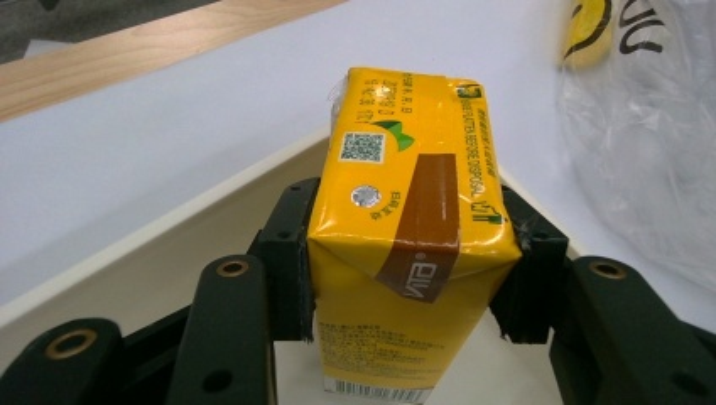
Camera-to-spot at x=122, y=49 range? around 24.7 cm
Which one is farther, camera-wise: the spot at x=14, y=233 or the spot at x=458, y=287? the spot at x=14, y=233
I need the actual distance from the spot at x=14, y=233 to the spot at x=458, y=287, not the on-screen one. around 20.5 cm
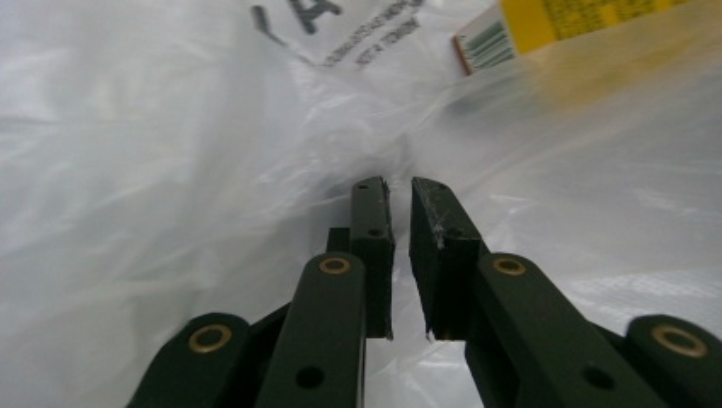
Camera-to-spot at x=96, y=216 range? around 8.9 cm
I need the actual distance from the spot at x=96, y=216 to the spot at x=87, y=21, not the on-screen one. around 4.7 cm
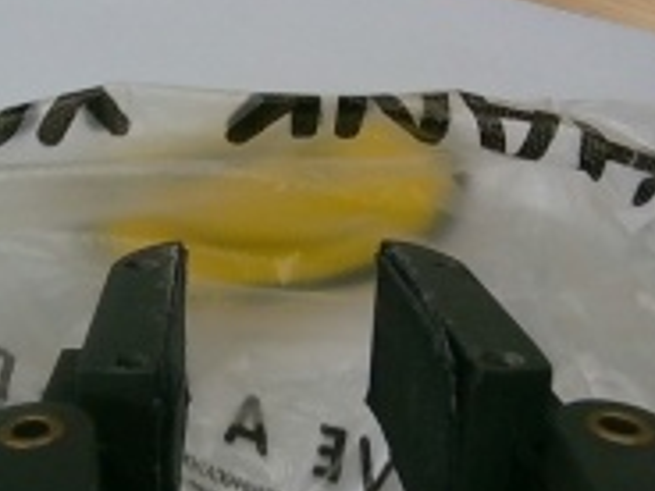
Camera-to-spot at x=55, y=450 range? around 6.5 cm
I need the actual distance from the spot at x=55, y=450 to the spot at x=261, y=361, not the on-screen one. around 14.4 cm
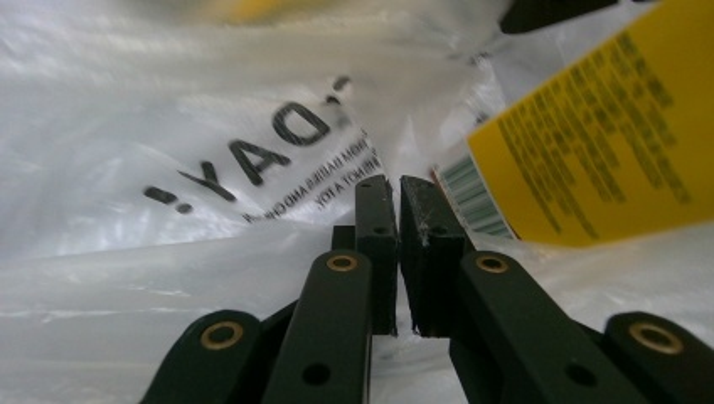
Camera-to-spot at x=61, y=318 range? around 8.1 cm
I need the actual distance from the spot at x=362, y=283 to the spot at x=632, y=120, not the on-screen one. around 6.0 cm
